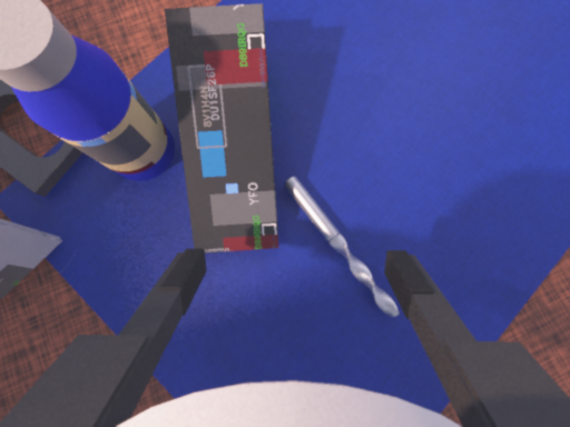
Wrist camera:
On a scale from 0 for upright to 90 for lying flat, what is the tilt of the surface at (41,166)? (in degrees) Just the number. 90
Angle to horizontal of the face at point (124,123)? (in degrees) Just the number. 90
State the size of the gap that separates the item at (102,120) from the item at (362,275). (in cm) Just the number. 7.6
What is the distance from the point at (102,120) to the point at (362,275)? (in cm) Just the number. 15.7
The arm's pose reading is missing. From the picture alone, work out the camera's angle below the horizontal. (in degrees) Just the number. 79
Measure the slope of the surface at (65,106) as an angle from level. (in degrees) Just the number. 68
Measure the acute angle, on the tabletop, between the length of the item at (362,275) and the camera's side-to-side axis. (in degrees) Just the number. 53
